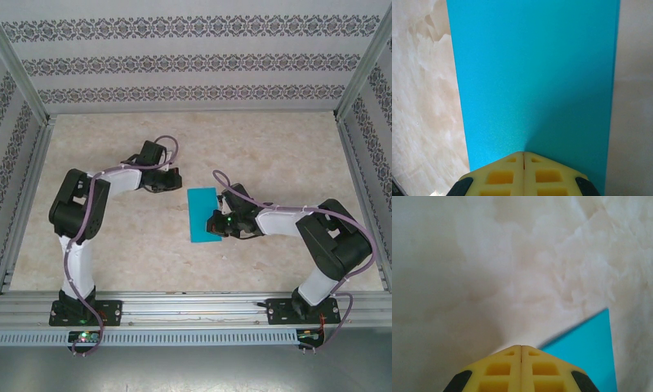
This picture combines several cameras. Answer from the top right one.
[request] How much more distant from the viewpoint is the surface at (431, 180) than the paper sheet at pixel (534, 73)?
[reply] Approx. 5.0 in
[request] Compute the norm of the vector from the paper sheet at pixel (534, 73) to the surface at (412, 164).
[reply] Approx. 10.1 in
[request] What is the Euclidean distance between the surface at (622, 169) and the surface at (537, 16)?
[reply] Approx. 2.9 in
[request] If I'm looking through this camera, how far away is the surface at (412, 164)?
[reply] Approx. 9.3 in
